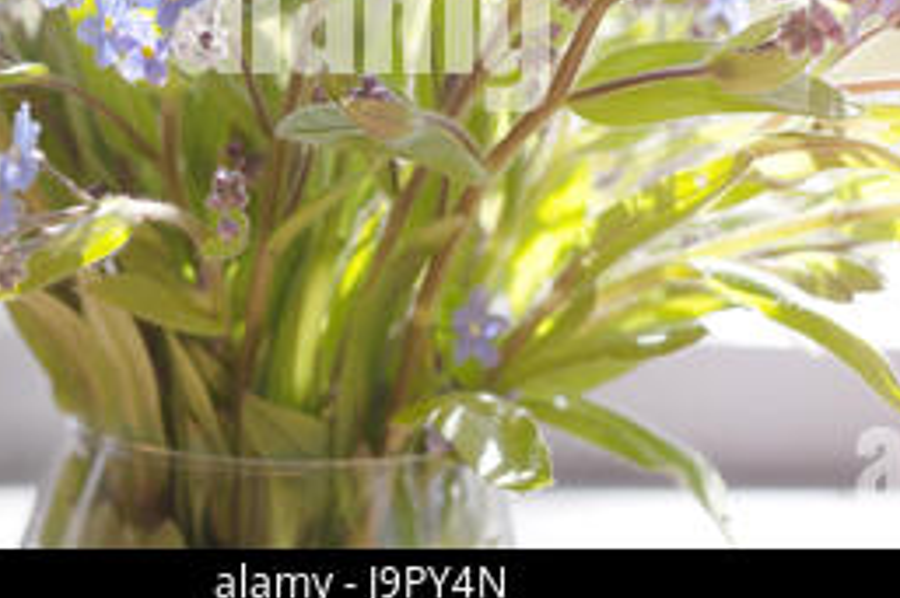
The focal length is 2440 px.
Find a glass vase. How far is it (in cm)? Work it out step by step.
Location: (260, 501)
Endpoints: (40, 494), (506, 508)
Apparent size = √((506 − 40)² + (508 − 494)²) = 466 px
Real size ≈ 7.9 cm
Distance = focal length × real size / apparent size = 2440 × 7.9 / 466 = 41.4 cm
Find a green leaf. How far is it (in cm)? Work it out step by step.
Location: (688, 89)
Endpoints: (579, 85), (845, 99)
Apparent size = √((845 − 579)² + (99 − 85)²) = 266 px
Real size ≈ 4.2 cm
Distance = focal length × real size / apparent size = 2440 × 4.2 / 266 = 38.5 cm
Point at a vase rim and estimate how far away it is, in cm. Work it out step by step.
Location: (260, 459)
Endpoints: (71, 428), (464, 466)
Apparent size = √((464 − 71)² + (466 − 428)²) = 395 px
Real size ≈ 6.6 cm
Distance = focal length × real size / apparent size = 2440 × 6.6 / 395 = 40.8 cm
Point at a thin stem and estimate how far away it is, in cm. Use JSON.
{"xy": [513, 148], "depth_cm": 39.0}
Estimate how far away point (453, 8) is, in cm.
40.9
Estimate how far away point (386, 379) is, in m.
0.428
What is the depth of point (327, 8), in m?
0.398
